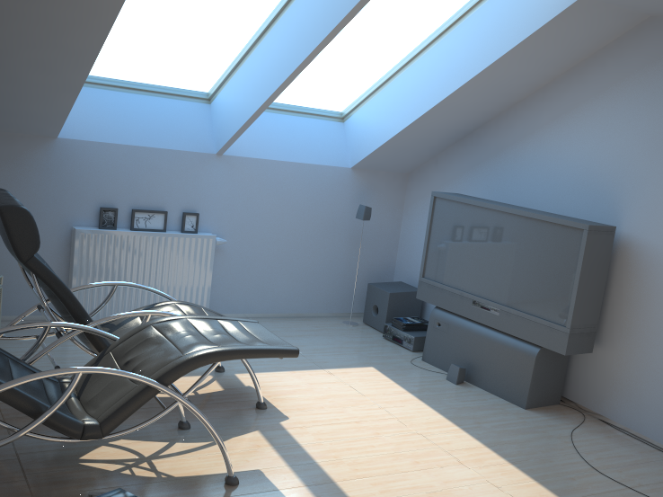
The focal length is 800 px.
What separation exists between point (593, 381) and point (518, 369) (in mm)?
569

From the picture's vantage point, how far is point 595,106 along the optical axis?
19.7 ft

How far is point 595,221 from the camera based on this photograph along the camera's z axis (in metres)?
5.96

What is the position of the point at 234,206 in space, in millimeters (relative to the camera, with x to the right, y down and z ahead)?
(-873, -381, 7293)

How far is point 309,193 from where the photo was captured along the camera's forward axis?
25.1 ft

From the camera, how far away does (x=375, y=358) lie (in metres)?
6.75

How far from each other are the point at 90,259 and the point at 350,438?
292cm

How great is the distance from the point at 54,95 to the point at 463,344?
363 cm

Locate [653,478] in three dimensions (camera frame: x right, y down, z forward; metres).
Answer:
(2.01, 1.43, 4.84)

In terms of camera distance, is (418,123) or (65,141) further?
(418,123)

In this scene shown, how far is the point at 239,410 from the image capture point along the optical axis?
204 inches

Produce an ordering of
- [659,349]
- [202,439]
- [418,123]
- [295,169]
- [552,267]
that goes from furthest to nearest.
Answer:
[295,169], [418,123], [552,267], [659,349], [202,439]

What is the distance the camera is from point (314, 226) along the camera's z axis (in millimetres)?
7730

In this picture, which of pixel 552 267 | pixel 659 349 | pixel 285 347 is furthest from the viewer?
pixel 552 267

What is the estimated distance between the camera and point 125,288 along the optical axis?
6.83 meters

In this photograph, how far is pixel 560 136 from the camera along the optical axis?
631 centimetres

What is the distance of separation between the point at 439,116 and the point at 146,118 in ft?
8.21

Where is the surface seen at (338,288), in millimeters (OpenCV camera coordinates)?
(69, 407, 7997)

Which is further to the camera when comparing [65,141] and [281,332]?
[281,332]

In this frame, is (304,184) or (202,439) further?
(304,184)

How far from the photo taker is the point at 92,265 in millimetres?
6659

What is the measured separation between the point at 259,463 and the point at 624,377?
2823mm

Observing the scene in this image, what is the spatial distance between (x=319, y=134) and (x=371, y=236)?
116 cm
